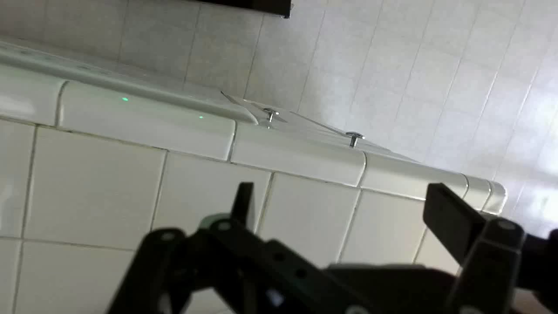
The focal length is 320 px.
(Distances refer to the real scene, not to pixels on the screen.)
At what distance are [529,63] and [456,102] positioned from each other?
1.352ft

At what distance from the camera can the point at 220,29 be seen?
119.5 centimetres

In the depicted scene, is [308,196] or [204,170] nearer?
[204,170]

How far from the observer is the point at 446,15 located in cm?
135.1

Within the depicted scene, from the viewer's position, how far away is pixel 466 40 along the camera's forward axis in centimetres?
140.3

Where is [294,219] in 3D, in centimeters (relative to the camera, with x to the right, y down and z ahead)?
(1.7, 7.1, 36.8)

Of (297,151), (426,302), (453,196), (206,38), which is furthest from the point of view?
(206,38)

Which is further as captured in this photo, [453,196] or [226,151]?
[226,151]

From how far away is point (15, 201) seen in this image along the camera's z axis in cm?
29.2

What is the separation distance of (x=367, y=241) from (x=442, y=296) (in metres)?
0.33

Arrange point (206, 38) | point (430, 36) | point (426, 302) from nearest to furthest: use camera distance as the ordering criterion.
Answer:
point (426, 302), point (206, 38), point (430, 36)

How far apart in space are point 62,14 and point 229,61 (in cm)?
56.9

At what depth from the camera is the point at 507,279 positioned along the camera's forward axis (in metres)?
0.08

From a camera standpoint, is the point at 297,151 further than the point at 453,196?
Yes

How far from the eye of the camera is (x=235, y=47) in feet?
4.00

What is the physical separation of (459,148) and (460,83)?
1.009 feet

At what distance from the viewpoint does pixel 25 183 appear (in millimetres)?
290

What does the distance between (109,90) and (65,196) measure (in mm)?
109

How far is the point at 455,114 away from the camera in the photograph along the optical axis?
1.49 meters

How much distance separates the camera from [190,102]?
1.142 ft

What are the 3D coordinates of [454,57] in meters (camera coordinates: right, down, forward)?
(0.770, -0.441, 1.411)

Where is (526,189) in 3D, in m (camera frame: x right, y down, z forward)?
(1.323, 0.173, 1.718)

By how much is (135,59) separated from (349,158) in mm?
1050
